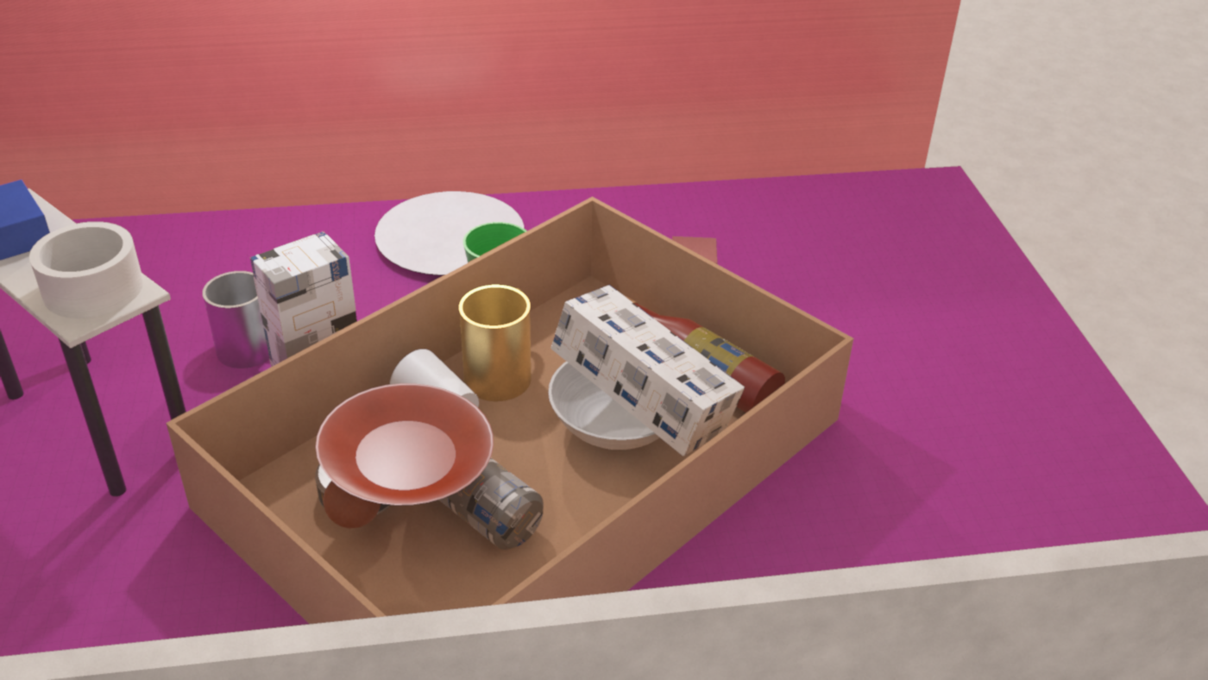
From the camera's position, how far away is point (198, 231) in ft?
5.493

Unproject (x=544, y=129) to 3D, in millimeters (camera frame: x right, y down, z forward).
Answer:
(-91, -324, 1871)

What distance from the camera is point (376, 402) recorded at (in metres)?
1.267

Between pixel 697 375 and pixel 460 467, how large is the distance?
0.264 m

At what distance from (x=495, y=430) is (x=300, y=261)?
0.932 feet

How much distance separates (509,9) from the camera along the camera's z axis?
5.717 feet

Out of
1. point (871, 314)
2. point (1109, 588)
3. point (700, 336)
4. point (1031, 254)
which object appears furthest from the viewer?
point (1031, 254)

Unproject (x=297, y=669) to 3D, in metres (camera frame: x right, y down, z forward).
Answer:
(-0.183, 0.197, 0.728)

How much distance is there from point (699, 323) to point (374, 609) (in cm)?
61.3

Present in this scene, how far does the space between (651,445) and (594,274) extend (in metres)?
0.324

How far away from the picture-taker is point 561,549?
1.240m

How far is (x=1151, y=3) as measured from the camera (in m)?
4.666

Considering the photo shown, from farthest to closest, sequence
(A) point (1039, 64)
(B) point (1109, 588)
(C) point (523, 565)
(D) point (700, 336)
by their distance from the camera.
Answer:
(A) point (1039, 64) → (D) point (700, 336) → (C) point (523, 565) → (B) point (1109, 588)

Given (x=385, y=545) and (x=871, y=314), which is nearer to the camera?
(x=385, y=545)

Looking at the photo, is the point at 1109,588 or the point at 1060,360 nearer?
the point at 1109,588

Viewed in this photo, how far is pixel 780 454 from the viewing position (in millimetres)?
1329

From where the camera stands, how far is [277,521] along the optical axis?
1.104m

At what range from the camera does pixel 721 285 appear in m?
1.435

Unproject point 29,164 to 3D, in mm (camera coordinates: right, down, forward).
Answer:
(-839, -257, 1781)

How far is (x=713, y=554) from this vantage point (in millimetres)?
1243

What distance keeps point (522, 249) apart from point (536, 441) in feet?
0.828

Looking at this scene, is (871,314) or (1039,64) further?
(1039,64)

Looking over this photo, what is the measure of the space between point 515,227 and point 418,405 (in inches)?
13.86
